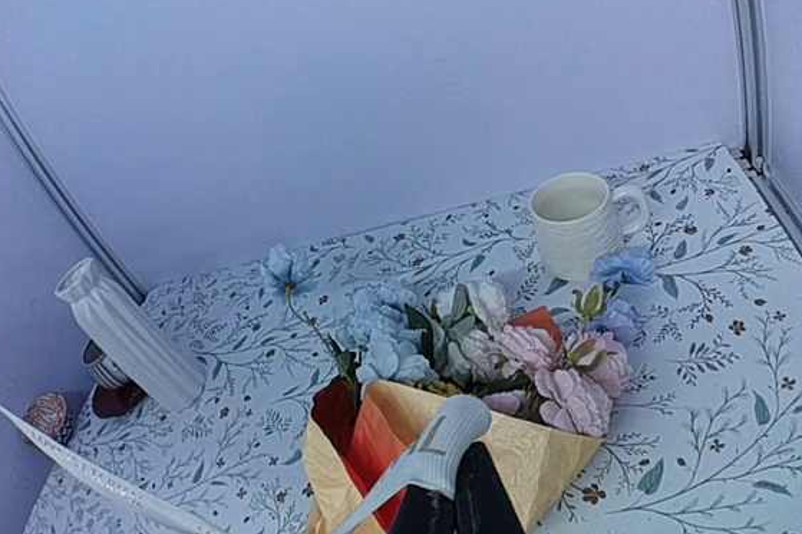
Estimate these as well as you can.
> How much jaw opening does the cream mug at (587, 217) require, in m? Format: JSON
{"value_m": 0.106}
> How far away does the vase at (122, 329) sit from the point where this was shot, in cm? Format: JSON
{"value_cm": 50.4}
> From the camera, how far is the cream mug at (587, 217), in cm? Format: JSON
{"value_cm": 48.1}
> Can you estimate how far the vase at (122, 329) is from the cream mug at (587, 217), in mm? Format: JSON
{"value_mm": 565}
